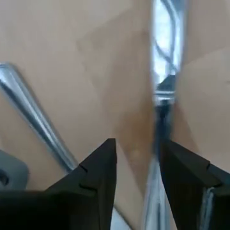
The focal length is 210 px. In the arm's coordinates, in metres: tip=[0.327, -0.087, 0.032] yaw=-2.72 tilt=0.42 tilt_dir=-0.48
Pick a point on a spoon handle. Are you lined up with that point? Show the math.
Spoon handle: at (36, 121)
Going straight down, the gripper lands at: (147, 138)
Offset right in the picture ~ -0.085 m
Offset up in the picture ~ 0.010 m
Picture right, in the arm's axes = (cos(yaw), sin(yaw)) = (cos(-2.72), sin(-2.72)) = (-0.912, -0.409)
Picture up, in the arm's axes = (-sin(yaw), cos(yaw)) = (0.409, -0.912)
Move = offset right * picture right + offset up * picture up = -0.085 * (-0.912, -0.409) + 0.010 * (0.409, -0.912) = (0.082, 0.026) m
New position = tip + move = (0.327, -0.087) + (0.082, 0.026) = (0.409, -0.061) m
Distance to move = sqrt(0.082**2 + 0.026**2) = 0.086 m
Lined up (within 0.02 m)? 0.086 >= 0.02, so no
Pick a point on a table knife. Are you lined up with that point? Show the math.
Table knife: at (165, 71)
Going straight down, the gripper lands at: (147, 138)
Offset right in the picture ~ 0.012 m
Offset up in the picture ~ 0.045 m
Picture right, in the arm's axes = (cos(yaw), sin(yaw)) = (cos(-2.72), sin(-2.72)) = (-0.912, -0.409)
Picture up, in the arm's axes = (-sin(yaw), cos(yaw)) = (0.409, -0.912)
Move = offset right * picture right + offset up * picture up = 0.012 * (-0.912, -0.409) + 0.045 * (0.409, -0.912) = (0.007, -0.046) m
New position = tip + move = (0.327, -0.087) + (0.007, -0.046) = (0.334, -0.133) m
Distance to move = sqrt(0.007**2 + (-0.046)**2) = 0.047 m
Lined up (within 0.02 m)? 0.047 >= 0.02, so no
